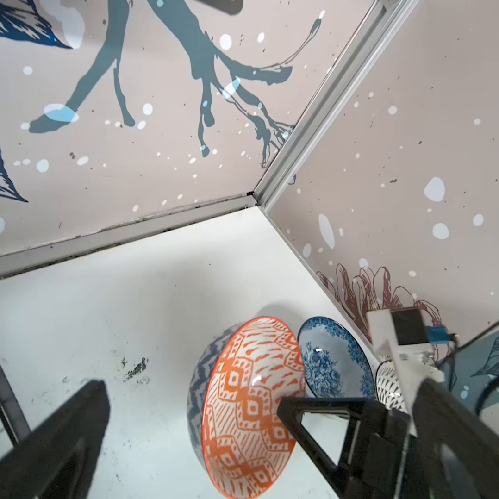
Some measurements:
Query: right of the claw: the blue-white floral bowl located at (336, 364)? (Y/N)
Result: Y
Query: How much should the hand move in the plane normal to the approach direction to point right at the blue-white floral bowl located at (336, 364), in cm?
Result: The in-plane displacement from the gripper axis to the blue-white floral bowl located at (336, 364) amounts to 10.9 centimeters to the right and 27.3 centimeters down.
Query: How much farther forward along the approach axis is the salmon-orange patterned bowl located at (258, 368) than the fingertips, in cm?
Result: Close to 13.2 centimeters.
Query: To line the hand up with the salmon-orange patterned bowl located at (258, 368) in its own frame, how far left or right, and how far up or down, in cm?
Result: The gripper should go 0.2 centimeters to the right and 15.4 centimeters down.
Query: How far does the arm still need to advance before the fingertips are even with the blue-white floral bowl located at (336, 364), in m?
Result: About 0.231 meters.
